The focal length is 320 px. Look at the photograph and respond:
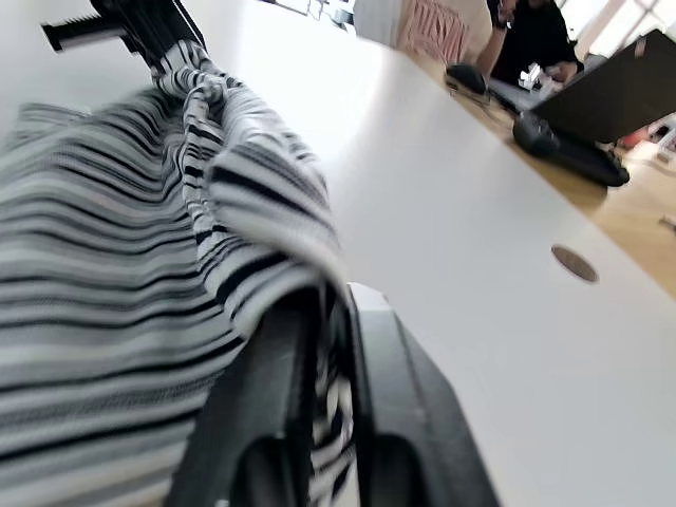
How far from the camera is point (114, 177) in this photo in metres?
0.18

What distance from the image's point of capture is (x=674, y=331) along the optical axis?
29.6cm

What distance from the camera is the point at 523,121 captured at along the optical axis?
0.56 m

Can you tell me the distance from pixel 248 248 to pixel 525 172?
1.686 feet

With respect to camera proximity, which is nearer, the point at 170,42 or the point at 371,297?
the point at 371,297

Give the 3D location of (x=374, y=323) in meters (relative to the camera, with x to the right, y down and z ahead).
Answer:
(0.008, 0.011, 0.071)

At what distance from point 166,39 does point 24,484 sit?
0.871ft

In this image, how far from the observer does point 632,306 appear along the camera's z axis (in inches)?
11.91

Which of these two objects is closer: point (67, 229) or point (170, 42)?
point (67, 229)

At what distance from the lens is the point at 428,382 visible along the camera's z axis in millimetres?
63

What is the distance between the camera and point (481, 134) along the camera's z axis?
1.766ft

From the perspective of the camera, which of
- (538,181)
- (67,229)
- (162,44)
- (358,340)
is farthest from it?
(538,181)

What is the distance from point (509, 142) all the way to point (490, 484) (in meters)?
0.64

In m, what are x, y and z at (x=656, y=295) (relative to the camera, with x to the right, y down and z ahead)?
(0.338, 0.024, 0.336)

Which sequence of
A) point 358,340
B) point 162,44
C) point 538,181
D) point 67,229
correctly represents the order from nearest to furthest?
1. point 358,340
2. point 67,229
3. point 162,44
4. point 538,181

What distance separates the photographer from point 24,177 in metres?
0.15

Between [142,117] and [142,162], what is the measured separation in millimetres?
43

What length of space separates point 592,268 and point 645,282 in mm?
79

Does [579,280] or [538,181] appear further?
[538,181]

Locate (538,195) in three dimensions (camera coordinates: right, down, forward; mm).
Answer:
(263, -101, 421)

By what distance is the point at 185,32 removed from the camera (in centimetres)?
22.8

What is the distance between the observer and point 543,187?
1.482 feet
